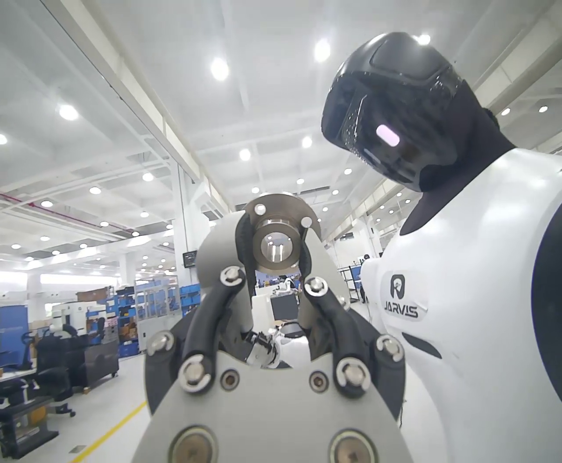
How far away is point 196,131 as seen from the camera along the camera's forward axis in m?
4.207

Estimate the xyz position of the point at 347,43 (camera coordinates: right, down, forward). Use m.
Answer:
(1.154, -3.022, 3.143)

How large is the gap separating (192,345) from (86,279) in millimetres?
8440

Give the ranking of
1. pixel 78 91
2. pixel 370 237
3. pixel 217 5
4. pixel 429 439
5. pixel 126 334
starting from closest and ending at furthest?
1. pixel 429 439
2. pixel 217 5
3. pixel 78 91
4. pixel 126 334
5. pixel 370 237

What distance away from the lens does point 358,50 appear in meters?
0.278

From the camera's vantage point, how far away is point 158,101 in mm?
3460

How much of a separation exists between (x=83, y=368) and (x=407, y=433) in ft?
14.030

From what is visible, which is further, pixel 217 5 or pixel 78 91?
pixel 78 91

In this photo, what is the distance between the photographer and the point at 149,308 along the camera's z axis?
5.200 metres

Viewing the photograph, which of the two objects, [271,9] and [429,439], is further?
[271,9]

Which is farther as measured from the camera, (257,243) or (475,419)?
(475,419)

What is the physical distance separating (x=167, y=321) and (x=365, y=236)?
22.312 feet

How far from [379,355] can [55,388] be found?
13.057ft

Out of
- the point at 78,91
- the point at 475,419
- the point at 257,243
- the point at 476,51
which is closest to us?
the point at 257,243

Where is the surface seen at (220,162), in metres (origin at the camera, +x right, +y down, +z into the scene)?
(-1.327, -1.802, 5.211)

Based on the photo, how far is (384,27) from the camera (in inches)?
117.91

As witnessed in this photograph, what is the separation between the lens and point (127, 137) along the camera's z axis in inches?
149.58

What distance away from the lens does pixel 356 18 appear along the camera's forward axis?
2.809 meters

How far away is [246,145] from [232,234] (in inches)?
203.22

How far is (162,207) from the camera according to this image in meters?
6.180

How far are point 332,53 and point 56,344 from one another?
19.977ft

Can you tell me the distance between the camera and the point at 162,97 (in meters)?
3.412

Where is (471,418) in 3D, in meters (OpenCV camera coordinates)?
(0.214, 0.200, 0.198)
